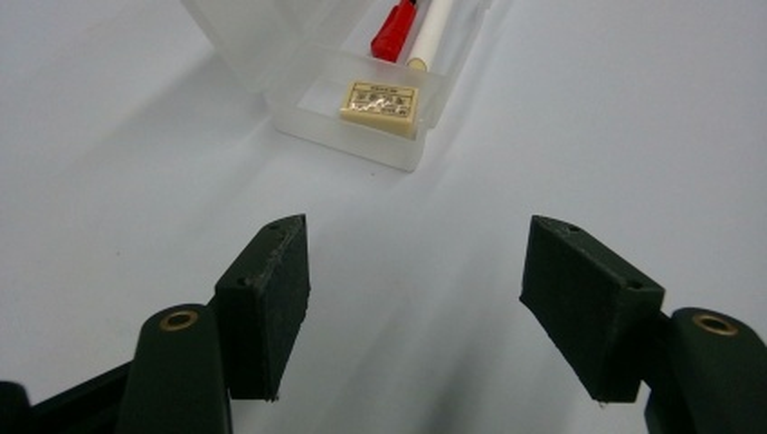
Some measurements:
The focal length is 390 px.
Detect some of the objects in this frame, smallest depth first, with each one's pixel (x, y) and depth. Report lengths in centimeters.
beige eraser: [391, 109]; 17.0 cm
white pen: [426, 46]; 19.6 cm
red marker: [388, 44]; 19.9 cm
clear plastic box: [301, 55]; 20.5 cm

